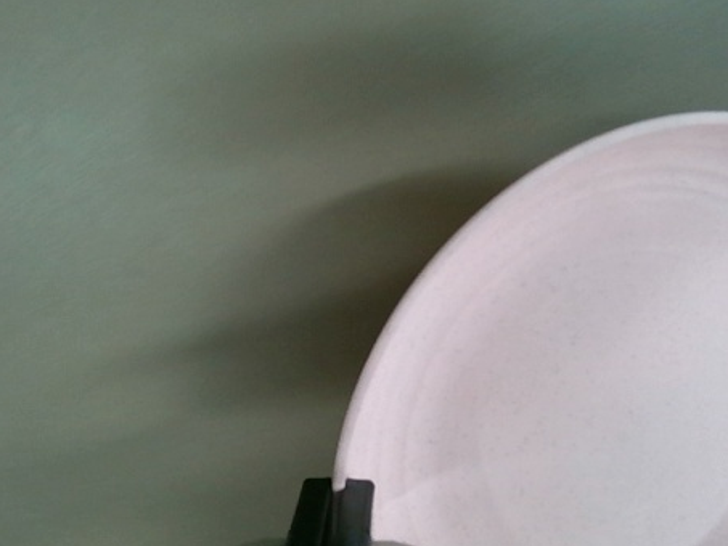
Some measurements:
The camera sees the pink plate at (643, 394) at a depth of 7.1 inches.
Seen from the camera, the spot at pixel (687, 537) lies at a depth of 7.7 inches.
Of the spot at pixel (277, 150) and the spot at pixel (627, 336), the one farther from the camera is the spot at pixel (277, 150).
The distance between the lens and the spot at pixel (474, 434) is 6.8 inches.
